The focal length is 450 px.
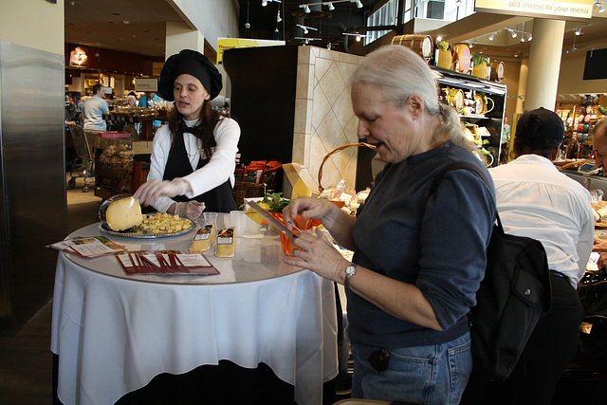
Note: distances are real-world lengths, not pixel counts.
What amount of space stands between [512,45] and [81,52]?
51.4 feet

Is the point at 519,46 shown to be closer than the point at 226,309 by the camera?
No

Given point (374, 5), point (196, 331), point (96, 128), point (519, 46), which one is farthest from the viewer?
point (374, 5)

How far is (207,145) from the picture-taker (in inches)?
101

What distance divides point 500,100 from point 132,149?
16.6 ft

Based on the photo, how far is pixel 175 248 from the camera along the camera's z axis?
6.15 feet

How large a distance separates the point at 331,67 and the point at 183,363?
175 inches

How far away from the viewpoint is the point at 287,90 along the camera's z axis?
17.4 ft

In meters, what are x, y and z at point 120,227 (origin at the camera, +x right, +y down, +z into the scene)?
(-0.79, 0.11, 1.96)

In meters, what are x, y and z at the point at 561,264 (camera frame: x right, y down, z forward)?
(1.15, 0.27, 2.01)

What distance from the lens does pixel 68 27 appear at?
13.9 m

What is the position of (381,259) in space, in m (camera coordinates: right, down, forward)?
(0.21, 0.15, 1.22)

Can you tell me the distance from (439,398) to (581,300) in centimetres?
170

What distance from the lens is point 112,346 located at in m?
1.58

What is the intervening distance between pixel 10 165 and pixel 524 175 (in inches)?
128

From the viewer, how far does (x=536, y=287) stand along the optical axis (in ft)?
3.77

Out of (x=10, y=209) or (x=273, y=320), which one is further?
(x=10, y=209)

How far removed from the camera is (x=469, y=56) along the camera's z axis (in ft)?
18.7

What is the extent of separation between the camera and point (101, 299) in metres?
1.55

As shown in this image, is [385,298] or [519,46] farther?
[519,46]

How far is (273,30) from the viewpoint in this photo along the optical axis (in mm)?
24406

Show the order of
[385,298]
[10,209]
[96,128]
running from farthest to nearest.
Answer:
[96,128] > [10,209] > [385,298]

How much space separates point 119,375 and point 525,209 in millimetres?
1833
